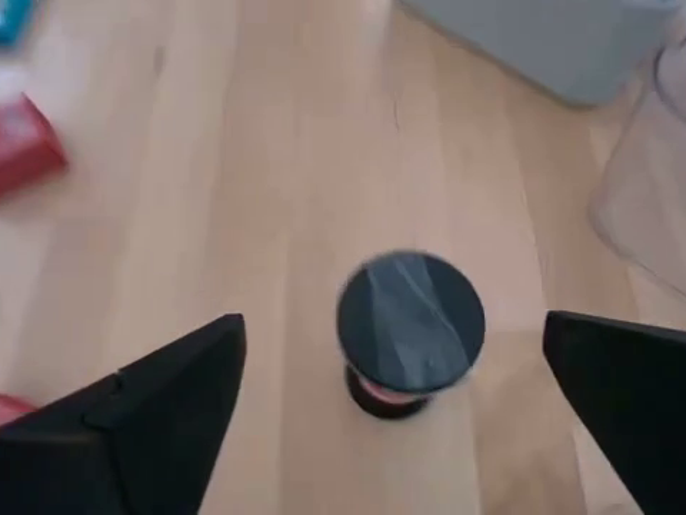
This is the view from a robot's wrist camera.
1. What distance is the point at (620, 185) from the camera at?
It's 0.273 metres away.
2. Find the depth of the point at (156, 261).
Roughly 0.266 metres.
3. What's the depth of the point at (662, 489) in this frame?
0.074 metres.
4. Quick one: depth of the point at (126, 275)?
Somewhere near 0.263 metres.
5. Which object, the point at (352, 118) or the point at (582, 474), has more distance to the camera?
The point at (352, 118) is the farther one.
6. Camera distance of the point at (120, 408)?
It's 0.064 metres away.
